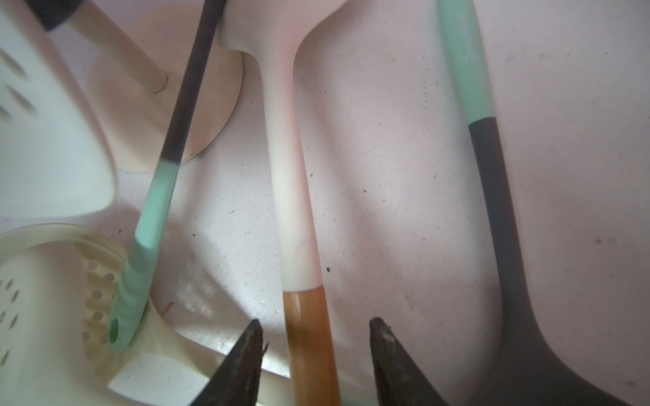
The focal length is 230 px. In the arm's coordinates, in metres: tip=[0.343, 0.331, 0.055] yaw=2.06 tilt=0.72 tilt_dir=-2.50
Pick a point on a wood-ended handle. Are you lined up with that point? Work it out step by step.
Wood-ended handle: at (306, 351)
Spot straight below the gripper: (315, 332)
Gap right in the picture ≈ -0.002 m
Gap up in the picture ≈ -0.004 m
Picture right, in the arm's axes = (cos(yaw), sin(yaw)) = (cos(2.06), sin(2.06)) = (-0.470, 0.883)
Picture up, in the arm's axes = (-sin(yaw), cos(yaw)) = (-0.883, -0.470)
Move = gap right × picture right + gap up × picture up = -0.002 × (-0.470, 0.883) + (-0.004) × (-0.883, -0.470) = (0.004, 0.000) m
Target = tip + move = (0.343, 0.331) + (0.004, 0.000) = (0.347, 0.331) m
Distance to move = √(0.004² + 0.000²) = 0.004 m
Lined up (within 0.02 m)? 0.004 < 0.02, so yes
